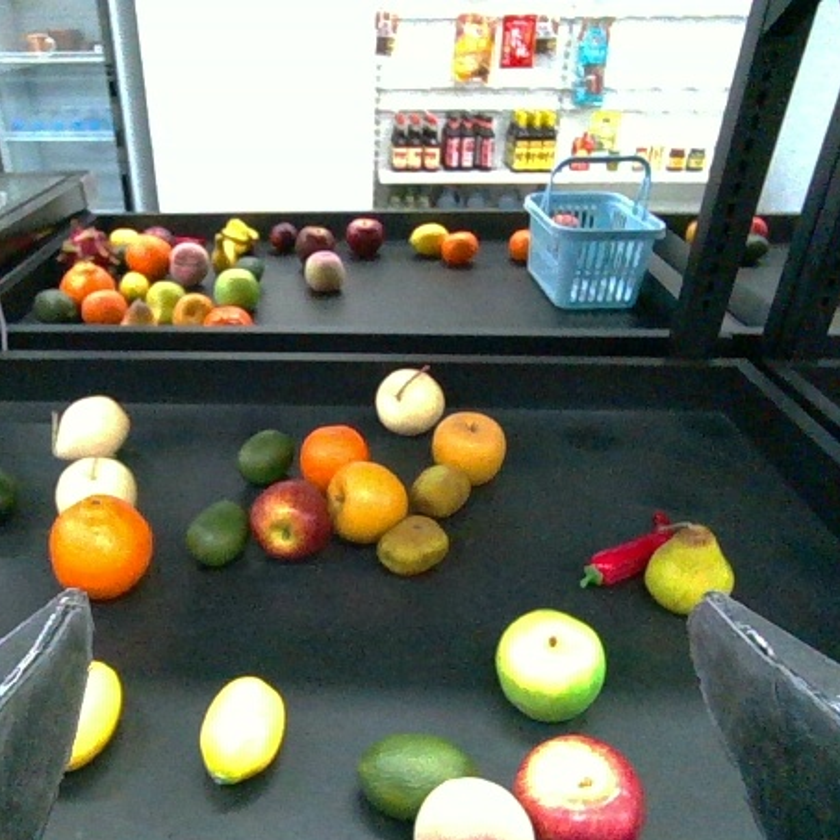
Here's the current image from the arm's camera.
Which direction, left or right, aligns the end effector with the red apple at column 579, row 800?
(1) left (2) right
2
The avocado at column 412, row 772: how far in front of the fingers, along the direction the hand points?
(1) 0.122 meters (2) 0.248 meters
2
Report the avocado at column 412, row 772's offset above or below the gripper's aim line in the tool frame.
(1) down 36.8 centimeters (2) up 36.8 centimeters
1
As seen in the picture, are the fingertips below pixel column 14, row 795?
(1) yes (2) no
2
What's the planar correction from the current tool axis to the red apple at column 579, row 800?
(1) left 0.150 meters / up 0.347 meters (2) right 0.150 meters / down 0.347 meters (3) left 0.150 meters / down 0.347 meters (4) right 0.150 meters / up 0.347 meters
2
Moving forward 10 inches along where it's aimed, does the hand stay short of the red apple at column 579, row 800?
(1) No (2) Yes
1
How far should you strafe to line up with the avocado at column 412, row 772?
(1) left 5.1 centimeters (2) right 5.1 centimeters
2
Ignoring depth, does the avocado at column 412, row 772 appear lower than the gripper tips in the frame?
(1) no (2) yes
2
